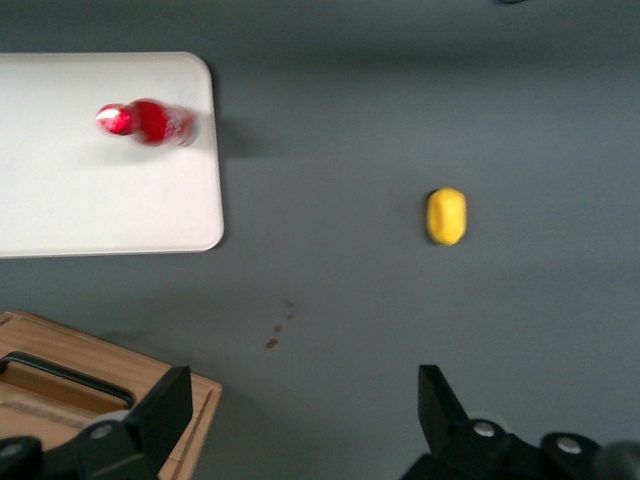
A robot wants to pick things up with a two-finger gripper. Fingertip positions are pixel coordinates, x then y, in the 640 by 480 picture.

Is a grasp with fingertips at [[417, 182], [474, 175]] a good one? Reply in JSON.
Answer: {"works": false, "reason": "misses"}

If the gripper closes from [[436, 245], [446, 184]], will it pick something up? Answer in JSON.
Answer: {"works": true}

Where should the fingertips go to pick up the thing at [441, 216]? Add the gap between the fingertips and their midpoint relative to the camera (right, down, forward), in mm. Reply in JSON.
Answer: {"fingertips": [[422, 217], [466, 212]], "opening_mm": 64, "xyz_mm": [174, -37, 562]}

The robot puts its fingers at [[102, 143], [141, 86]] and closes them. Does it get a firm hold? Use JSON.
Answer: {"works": true}

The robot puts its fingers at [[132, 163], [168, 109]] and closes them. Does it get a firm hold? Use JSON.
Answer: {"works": false, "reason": "slips"}

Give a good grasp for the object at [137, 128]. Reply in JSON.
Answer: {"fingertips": [[111, 149], [152, 97]]}

